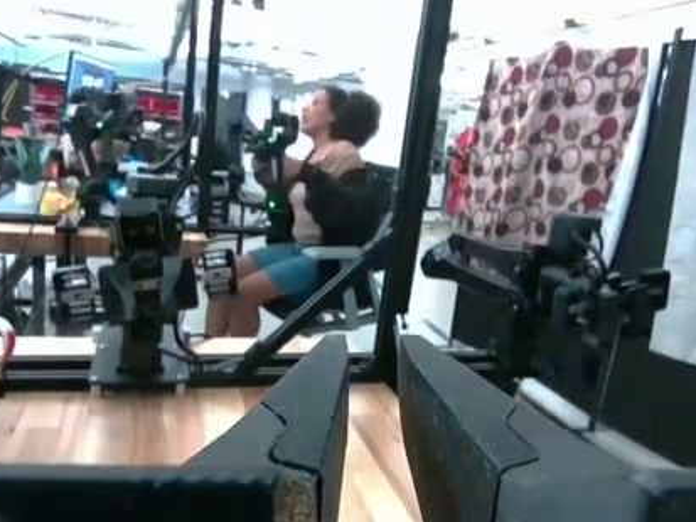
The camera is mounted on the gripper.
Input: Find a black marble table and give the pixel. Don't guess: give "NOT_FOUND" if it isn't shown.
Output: NOT_FOUND
